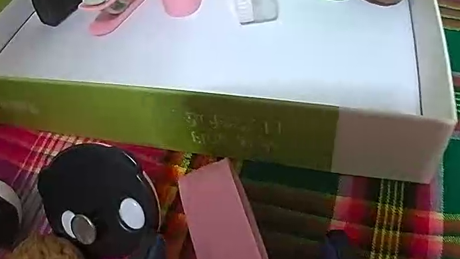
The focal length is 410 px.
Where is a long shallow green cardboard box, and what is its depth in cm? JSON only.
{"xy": [142, 111], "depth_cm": 14.3}
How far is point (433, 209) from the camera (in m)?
0.13
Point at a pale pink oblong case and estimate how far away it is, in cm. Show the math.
Location: (228, 238)
Endpoints: (195, 254), (259, 232)
Size in the image = √((259 − 195)² + (254 − 232)²) = 68 px
Actual size ≈ 1.9 cm
Depth = focal length × actual size ÷ size in the image = 410 × 1.9 ÷ 68 = 11.5 cm
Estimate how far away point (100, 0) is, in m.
0.20
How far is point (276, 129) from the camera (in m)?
0.13
